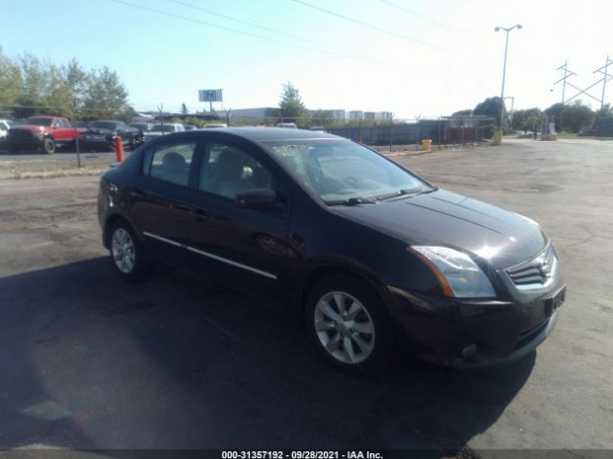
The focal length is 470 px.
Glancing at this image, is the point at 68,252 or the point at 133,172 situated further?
the point at 68,252

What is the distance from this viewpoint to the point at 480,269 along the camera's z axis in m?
2.95

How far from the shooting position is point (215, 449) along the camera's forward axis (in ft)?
8.44

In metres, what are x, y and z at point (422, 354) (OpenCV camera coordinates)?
(0.73, 0.79, 2.96)

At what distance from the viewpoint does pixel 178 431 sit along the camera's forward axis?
2.72 metres

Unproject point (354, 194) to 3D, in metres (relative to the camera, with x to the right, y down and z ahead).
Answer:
(0.39, -0.29, 3.85)

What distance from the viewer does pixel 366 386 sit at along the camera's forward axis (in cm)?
318

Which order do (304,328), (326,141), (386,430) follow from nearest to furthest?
(386,430)
(304,328)
(326,141)

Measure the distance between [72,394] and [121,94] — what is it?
62569 mm

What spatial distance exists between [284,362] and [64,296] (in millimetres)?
2606

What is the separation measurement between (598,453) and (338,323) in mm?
1644

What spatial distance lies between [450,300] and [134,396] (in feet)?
6.89

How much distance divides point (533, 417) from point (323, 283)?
1540 mm

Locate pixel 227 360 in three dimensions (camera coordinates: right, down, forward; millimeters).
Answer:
(-591, 975, 3515)

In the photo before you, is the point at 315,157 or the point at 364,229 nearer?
the point at 364,229

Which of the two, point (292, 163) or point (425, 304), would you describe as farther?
point (292, 163)

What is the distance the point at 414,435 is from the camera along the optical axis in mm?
2711

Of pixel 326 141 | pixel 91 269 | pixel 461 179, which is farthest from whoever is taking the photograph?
pixel 461 179

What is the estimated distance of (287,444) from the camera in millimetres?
2619

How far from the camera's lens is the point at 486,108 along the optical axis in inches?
2998

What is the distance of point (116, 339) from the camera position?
150 inches

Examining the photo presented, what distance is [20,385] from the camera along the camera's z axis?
316cm

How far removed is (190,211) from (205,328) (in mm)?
1062
